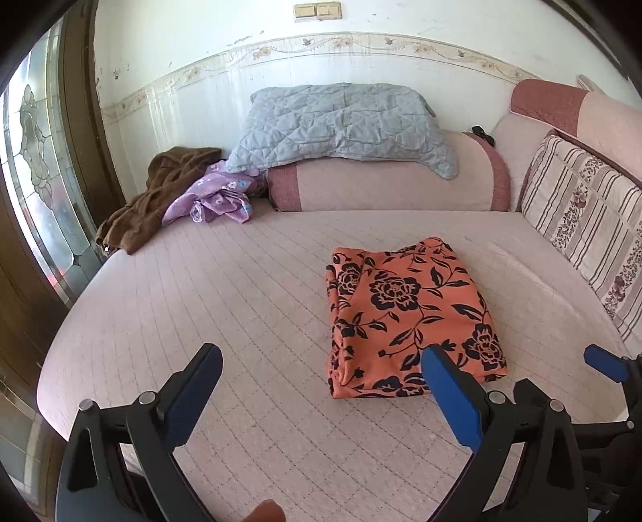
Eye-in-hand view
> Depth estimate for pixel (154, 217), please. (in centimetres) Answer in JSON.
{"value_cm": 60.3}
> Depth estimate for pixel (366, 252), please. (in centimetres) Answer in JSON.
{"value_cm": 41.3}
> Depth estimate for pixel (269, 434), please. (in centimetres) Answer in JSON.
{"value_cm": 25.0}
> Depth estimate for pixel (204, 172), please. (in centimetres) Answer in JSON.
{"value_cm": 74.2}
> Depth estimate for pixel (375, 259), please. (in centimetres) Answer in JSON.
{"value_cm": 40.0}
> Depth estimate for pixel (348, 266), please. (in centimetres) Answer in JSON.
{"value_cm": 37.4}
